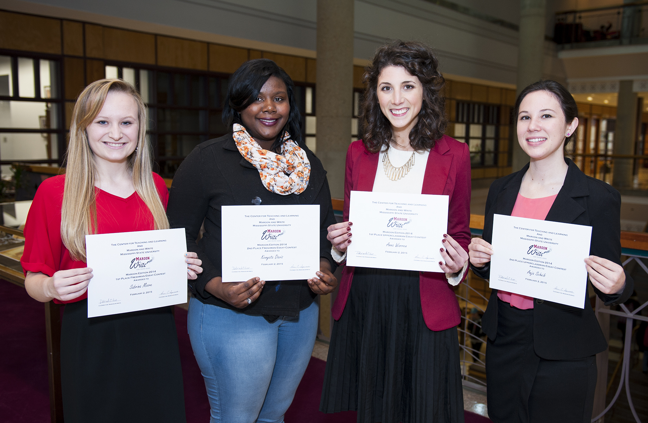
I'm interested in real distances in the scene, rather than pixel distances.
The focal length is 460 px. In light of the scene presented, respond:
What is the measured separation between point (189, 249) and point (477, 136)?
1599cm

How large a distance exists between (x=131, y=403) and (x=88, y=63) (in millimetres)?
7540

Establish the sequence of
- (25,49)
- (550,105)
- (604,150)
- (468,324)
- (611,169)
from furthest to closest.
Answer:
(604,150), (611,169), (468,324), (25,49), (550,105)

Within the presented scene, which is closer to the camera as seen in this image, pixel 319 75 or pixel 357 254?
pixel 357 254

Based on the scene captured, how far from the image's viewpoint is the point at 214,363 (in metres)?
1.58

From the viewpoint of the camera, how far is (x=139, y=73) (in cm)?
841

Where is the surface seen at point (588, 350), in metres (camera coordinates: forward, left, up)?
(1.46, -0.85, -0.44)

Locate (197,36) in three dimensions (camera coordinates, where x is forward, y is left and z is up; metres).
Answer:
(7.89, 2.19, 3.03)

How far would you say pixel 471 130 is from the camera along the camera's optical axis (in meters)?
15.9

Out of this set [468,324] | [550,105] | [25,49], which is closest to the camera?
[550,105]

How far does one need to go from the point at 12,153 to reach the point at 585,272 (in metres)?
8.28

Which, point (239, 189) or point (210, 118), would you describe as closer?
point (239, 189)

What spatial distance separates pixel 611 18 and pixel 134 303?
16.9m

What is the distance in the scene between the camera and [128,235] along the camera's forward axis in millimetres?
1385

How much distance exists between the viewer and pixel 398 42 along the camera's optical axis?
65.2 inches

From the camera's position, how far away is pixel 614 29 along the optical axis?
45.7ft

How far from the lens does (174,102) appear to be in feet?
29.8

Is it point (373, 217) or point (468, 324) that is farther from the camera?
point (468, 324)

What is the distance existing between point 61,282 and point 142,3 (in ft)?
21.5

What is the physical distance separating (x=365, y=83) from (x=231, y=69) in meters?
8.53

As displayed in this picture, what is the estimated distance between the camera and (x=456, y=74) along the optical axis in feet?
39.3

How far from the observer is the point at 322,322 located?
3.49m

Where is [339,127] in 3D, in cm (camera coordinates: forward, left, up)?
(743, -25, 137)
